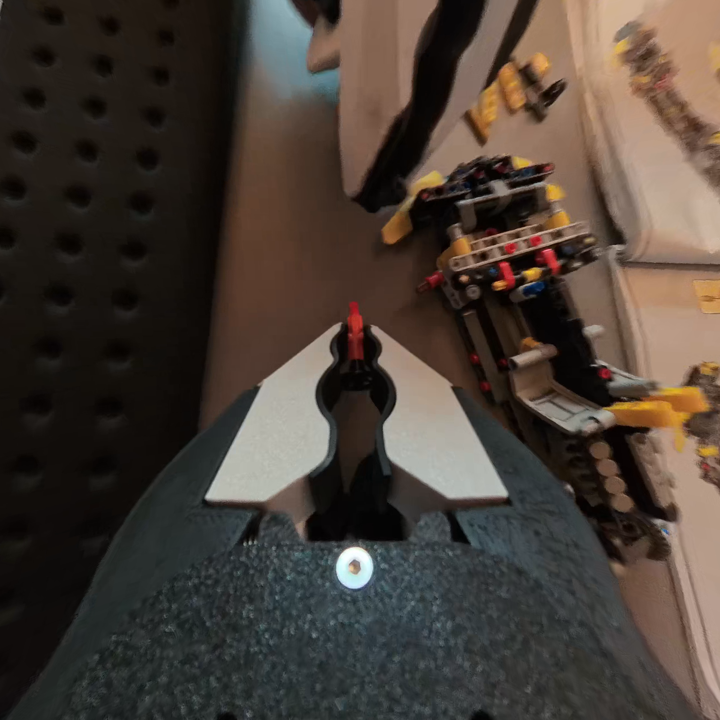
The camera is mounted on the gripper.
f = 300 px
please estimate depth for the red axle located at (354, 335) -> Seen from the camera, the red axle located at (354, 335) lies at a depth of 14.3 cm.
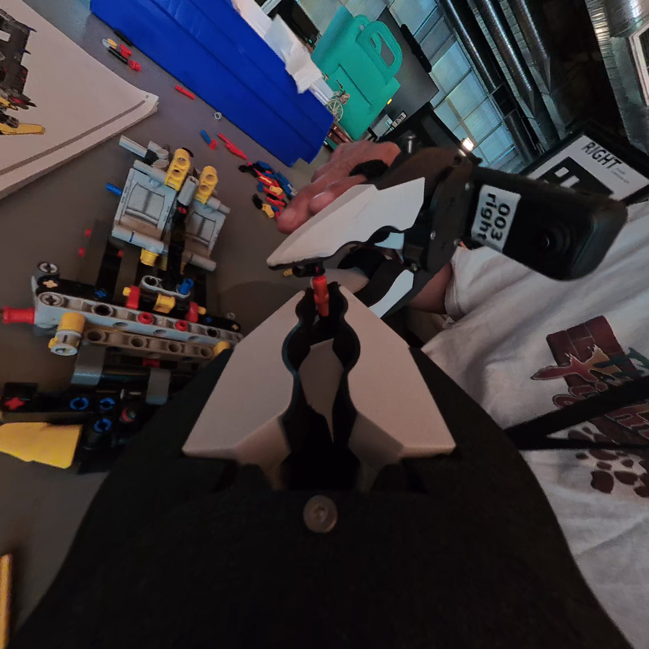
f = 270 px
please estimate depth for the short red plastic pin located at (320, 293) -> Seen from the camera, the short red plastic pin located at (320, 293) lies at a depth of 13.1 cm.
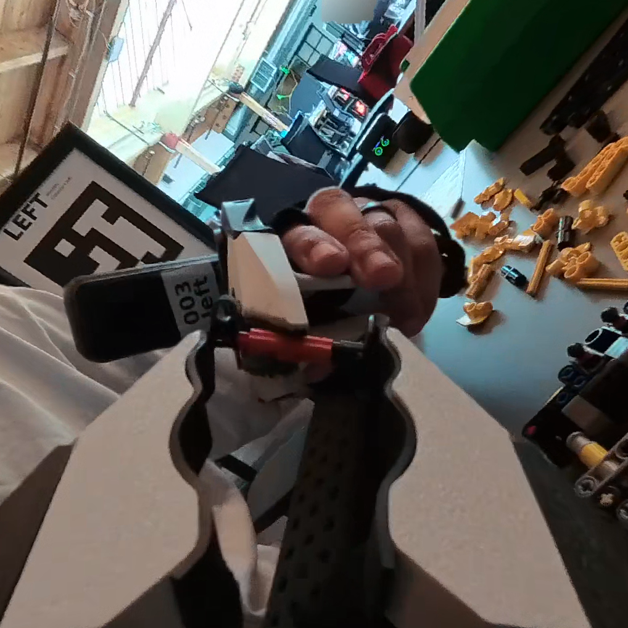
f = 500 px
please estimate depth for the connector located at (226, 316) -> Seen from the camera, the connector located at (226, 316) lies at a depth of 14.1 cm.
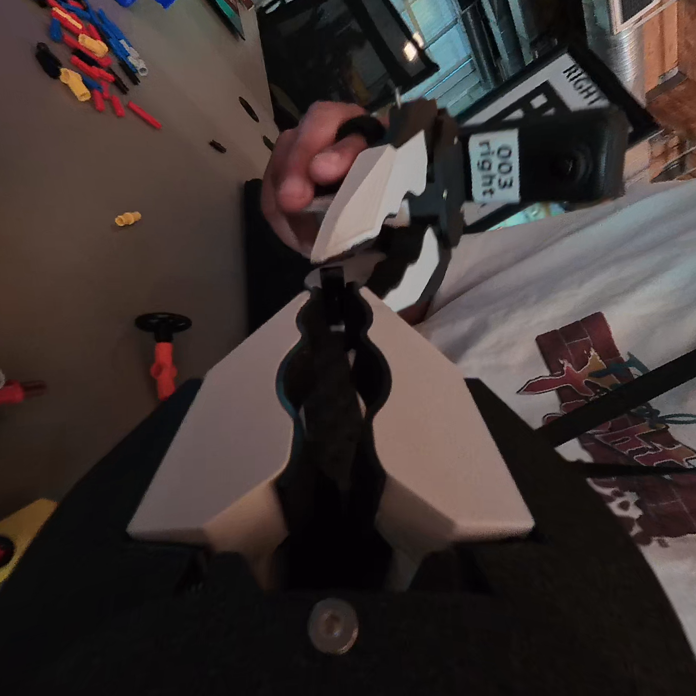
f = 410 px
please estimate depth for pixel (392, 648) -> Seen from the camera, pixel (392, 648) lies at a depth of 4.8 cm.
